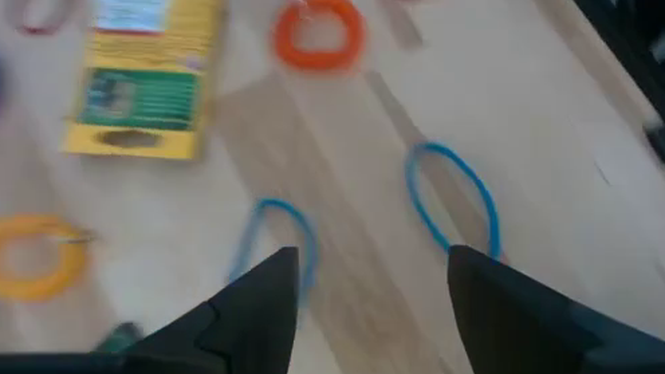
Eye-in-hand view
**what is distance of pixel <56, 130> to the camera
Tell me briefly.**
9.7 inches, roughly.

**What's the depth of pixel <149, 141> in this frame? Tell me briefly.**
Roughly 9.1 inches from the viewpoint.

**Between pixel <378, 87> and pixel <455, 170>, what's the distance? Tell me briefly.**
Straight line: 2.6 inches.

